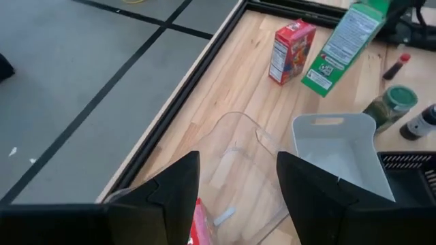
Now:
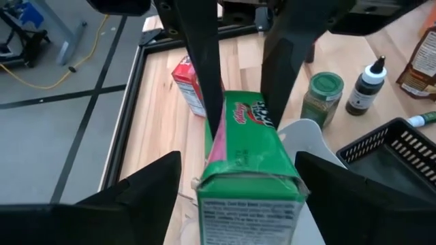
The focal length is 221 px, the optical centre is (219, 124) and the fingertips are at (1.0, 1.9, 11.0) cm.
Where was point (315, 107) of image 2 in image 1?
[379, 111]
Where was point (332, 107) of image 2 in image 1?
[393, 118]
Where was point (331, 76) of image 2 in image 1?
[410, 91]
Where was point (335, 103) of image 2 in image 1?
[396, 117]
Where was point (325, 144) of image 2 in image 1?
[372, 141]
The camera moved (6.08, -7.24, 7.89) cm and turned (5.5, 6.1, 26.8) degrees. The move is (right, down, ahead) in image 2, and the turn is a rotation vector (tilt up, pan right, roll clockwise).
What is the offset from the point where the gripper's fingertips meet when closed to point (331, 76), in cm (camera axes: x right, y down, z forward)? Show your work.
In image 1: (410, 91)
Lens distortion: small
Without the rotation = (410, 91) rotated by (-5.5, -6.1, -26.8) degrees = (342, 44)
Disparity in y = 44 - 76 = -32 px
Pixels from centre = 44 - 124 = -80 px
Depth = (focal length · move down - pixels from centre · move ahead) / disparity = (221 · (-7.24) - (-80) · 7.89) / (-32) = (-1600.04 - (-631.2)) / (-32) = -968.84 / (-32) = 30.3 cm
Right of the camera = (x - centre x) · depth / focal length = (331 - 219) · 30.3 / 221 = 15.4 cm
Down from the camera = (y - centre y) · depth / focal length = (76 - 124) · 30.3 / 221 = -6.6 cm
From the fingertips = (right, down, depth) - fingertips = (15.4, -6.6, 30.3) - (1.0, 1.9, 11.0) = (14.4, -8.5, 19.3) cm
Would closing now pinch that exact spot? no
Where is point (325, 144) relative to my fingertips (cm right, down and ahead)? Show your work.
In image 1: (372, 141)
Lens distortion: small
Without the rotation = (372, 141) rotated by (-5.5, -6.1, -26.8) degrees = (336, 99)
Disparity in y = 99 - 144 = -45 px
Pixels from centre = 99 - 124 = -25 px
Depth = (focal length · move down - pixels from centre · move ahead) / disparity = (221 · (-7.24) - (-25) · 7.89) / (-45) = (-1600.04 - (-197.25)) / (-45) = -1402.79 / (-45) = 31.2 cm
Right of the camera = (x - centre x) · depth / focal length = (325 - 219) · 31.2 / 221 = 15.0 cm
Down from the camera = (y - centre y) · depth / focal length = (144 - 124) · 31.2 / 221 = 2.8 cm
From the fingertips = (right, down, depth) - fingertips = (15.0, 2.8, 31.2) - (1.0, 1.9, 11.0) = (14.0, 0.9, 20.2) cm
Would closing now pinch that exact spot? no
